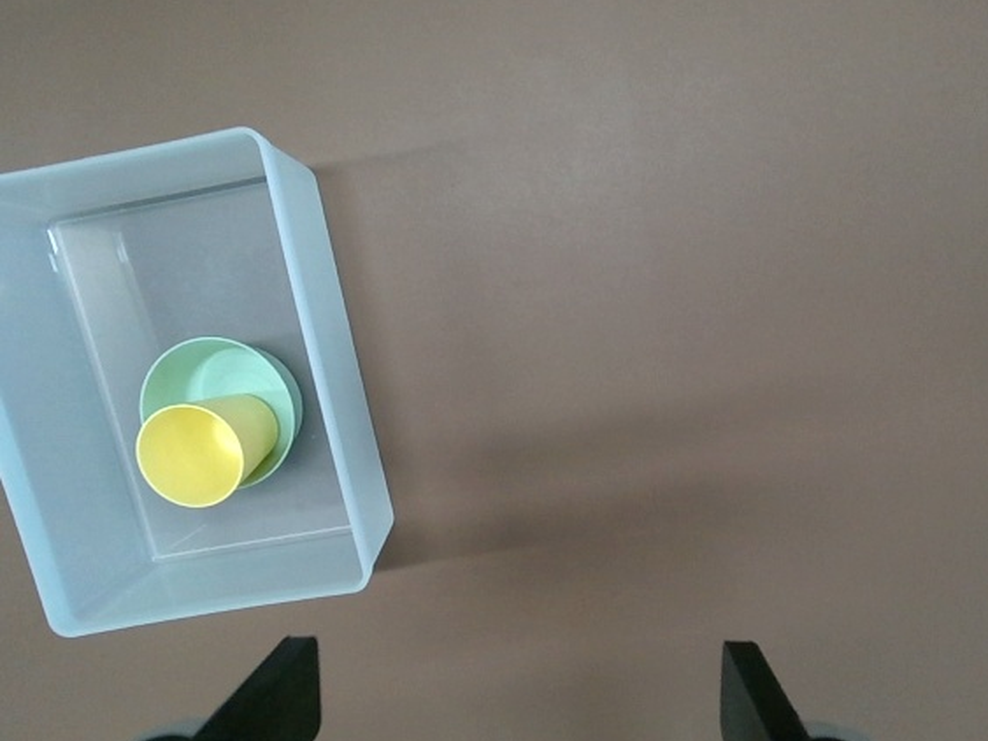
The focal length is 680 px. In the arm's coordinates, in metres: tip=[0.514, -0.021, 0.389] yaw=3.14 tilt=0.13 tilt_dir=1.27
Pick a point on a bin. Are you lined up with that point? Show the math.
Bin: pixel (332, 376)
Spot straight below the gripper: (572, 368)
Error right in the picture ≈ -0.168 m
Error up in the picture ≈ 0.011 m
Picture right, in the arm's axes = (cos(yaw), sin(yaw)) = (cos(3.14), sin(3.14)) = (-1.000, 0.002)
Picture up, in the arm's axes = (-sin(yaw), cos(yaw)) = (-0.002, -1.000)
Move = error right × picture right + error up × picture up = -0.168 × (-1.000, 0.002) + 0.011 × (-0.002, -1.000) = (0.168, -0.011) m
New position = tip + move = (0.514, -0.021) + (0.168, -0.011) = (0.682, -0.032) m
Length of the move = √(0.168² + (-0.011)²) = 0.168 m
Lined up (within 0.02 m)? 0.168 ≥ 0.02, so no
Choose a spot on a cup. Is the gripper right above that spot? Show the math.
Cup: pixel (202, 448)
Spot straight below the gripper: (572, 368)
Error right in the picture ≈ -0.273 m
Error up in the picture ≈ -0.042 m
Picture right, in the arm's axes = (cos(yaw), sin(yaw)) = (cos(3.14), sin(3.14)) = (-1.000, 0.002)
Picture up, in the arm's axes = (-sin(yaw), cos(yaw)) = (-0.002, -1.000)
Move = error right × picture right + error up × picture up = -0.273 × (-1.000, 0.002) + (-0.042) × (-0.002, -1.000) = (0.273, 0.041) m
New position = tip + move = (0.514, -0.021) + (0.273, 0.041) = (0.787, 0.020) m
Length of the move = √(0.273² + 0.041²) = 0.276 m
Lined up (within 0.02 m)? 0.276 ≥ 0.02, so no
